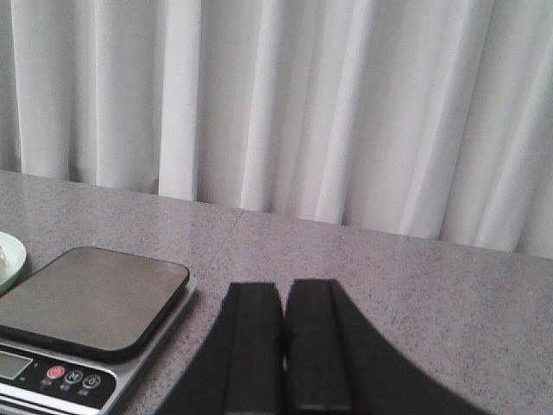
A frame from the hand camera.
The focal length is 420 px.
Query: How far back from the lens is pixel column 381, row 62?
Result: 64.6cm
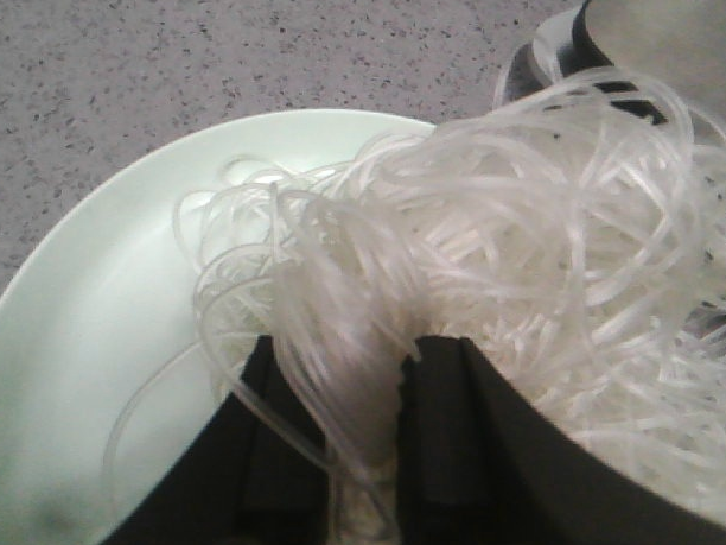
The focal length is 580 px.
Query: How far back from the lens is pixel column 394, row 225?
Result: 13.3cm
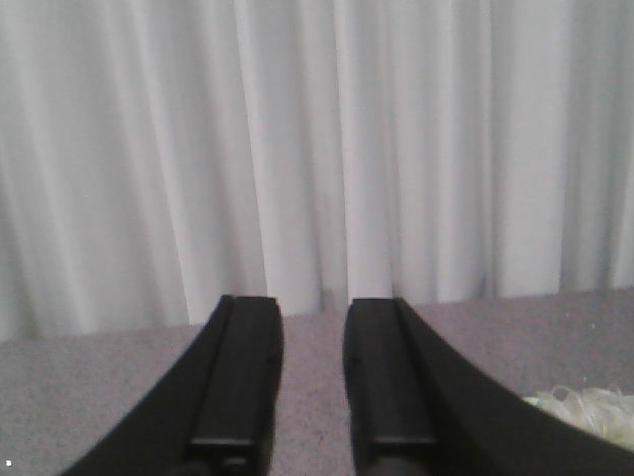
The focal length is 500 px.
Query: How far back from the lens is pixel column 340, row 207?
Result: 73.2cm
